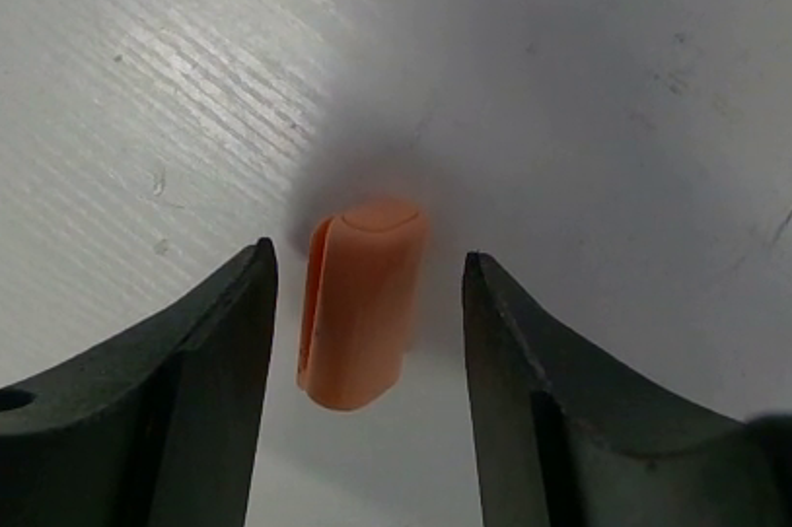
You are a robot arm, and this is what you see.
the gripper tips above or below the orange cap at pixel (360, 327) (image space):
above
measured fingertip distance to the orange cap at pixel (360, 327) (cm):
1.2
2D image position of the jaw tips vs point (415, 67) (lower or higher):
lower
